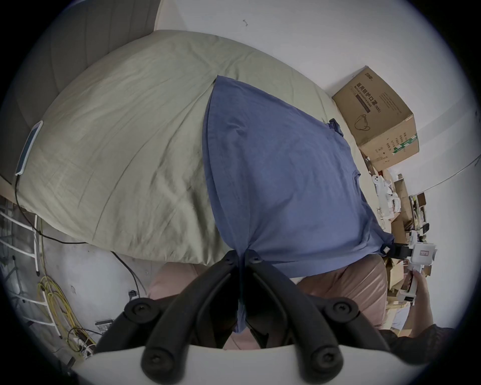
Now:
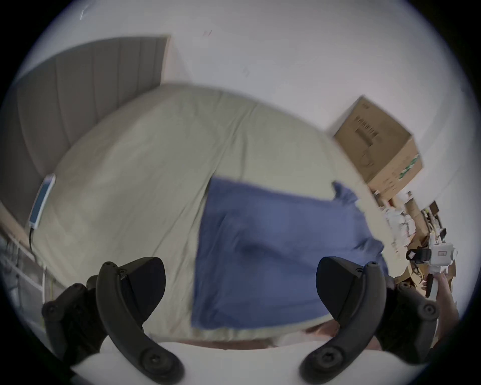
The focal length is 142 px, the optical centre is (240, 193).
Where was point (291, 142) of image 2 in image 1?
[285, 87]
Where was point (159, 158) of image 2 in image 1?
[148, 84]
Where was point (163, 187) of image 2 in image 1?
[149, 105]
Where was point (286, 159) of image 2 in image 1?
[279, 98]
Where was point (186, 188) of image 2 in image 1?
[173, 106]
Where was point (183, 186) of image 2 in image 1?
[169, 104]
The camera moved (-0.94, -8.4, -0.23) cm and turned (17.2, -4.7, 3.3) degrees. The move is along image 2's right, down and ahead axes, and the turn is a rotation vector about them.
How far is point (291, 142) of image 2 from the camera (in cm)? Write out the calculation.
Match in image 1: (285, 87)
Lens distortion: too large to triangulate
Estimated depth ≈ 58.7 cm
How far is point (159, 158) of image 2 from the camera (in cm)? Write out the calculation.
Match in image 1: (148, 84)
Lens distortion: too large to triangulate
Estimated depth ≈ 31.7 cm
